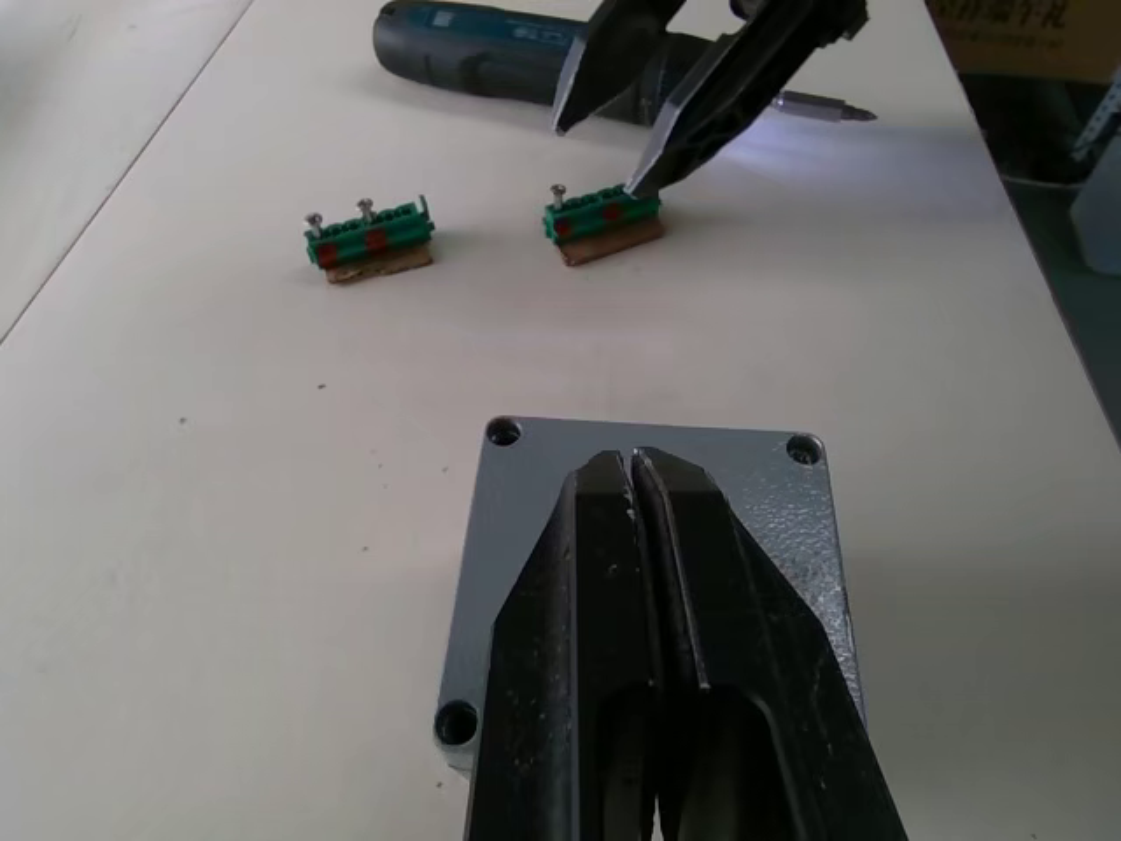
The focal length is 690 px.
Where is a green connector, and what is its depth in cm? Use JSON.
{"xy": [589, 214], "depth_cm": 26.2}
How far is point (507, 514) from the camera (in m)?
0.133
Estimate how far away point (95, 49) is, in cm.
37.1
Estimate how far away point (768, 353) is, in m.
0.237
